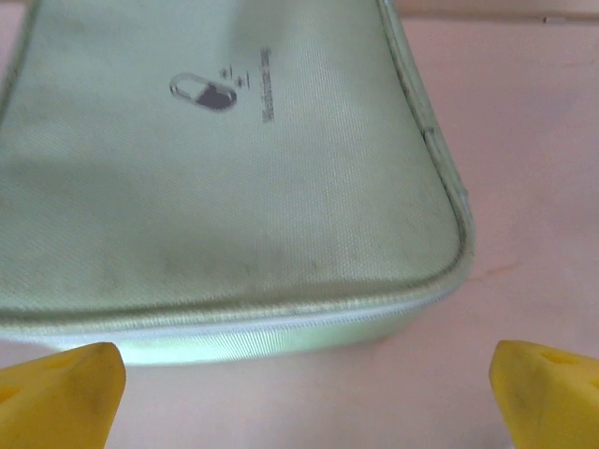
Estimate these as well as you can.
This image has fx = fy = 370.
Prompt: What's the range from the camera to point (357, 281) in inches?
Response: The depth of point (357, 281) is 5.6 inches.

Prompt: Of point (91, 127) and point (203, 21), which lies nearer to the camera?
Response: Of point (91, 127) and point (203, 21), the one in front from the camera's view is point (91, 127).

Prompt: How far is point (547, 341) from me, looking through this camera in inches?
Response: Measured from the camera, point (547, 341) is 9.0 inches away.

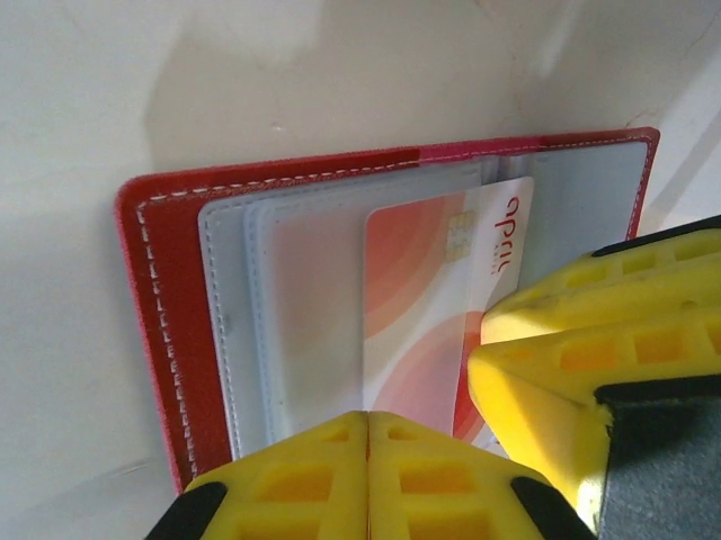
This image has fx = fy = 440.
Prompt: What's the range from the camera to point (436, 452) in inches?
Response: The depth of point (436, 452) is 2.8 inches.

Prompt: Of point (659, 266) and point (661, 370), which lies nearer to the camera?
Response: Of point (659, 266) and point (661, 370), the one in front from the camera's view is point (661, 370).

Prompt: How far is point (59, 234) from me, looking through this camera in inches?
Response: Measured from the camera, point (59, 234) is 2.5 inches away.

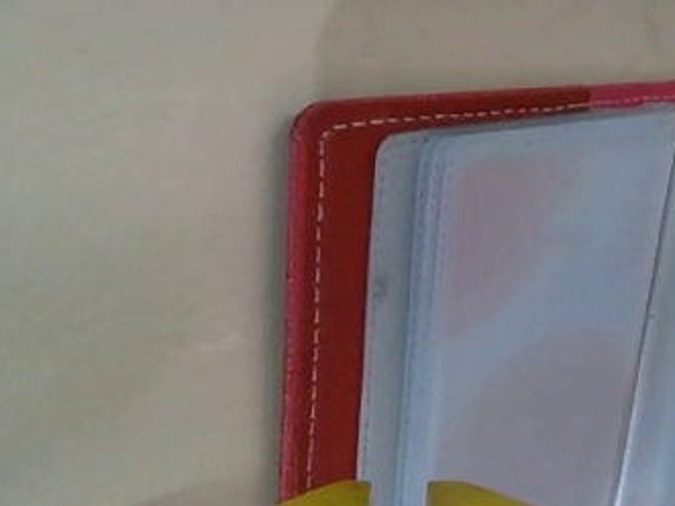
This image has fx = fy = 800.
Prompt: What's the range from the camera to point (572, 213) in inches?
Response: The depth of point (572, 213) is 5.0 inches.

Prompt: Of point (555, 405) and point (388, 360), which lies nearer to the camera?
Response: Of point (555, 405) and point (388, 360), the one in front from the camera's view is point (388, 360).

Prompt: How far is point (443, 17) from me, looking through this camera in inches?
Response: Measured from the camera, point (443, 17) is 4.5 inches away.

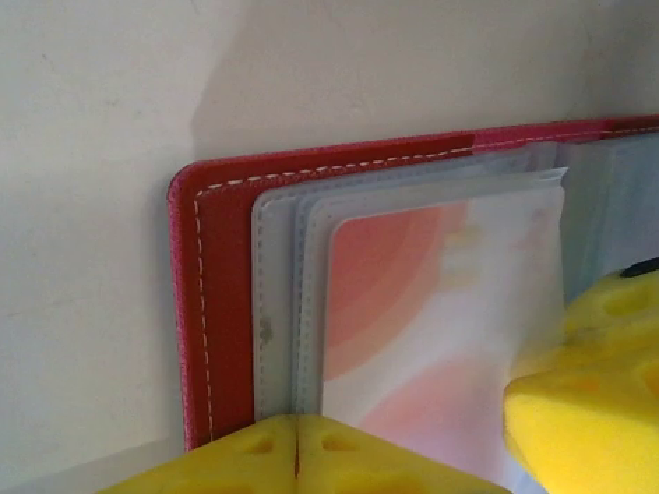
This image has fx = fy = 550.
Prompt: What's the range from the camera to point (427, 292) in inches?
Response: The depth of point (427, 292) is 3.9 inches.

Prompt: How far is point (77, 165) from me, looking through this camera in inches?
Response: Measured from the camera, point (77, 165) is 2.6 inches away.

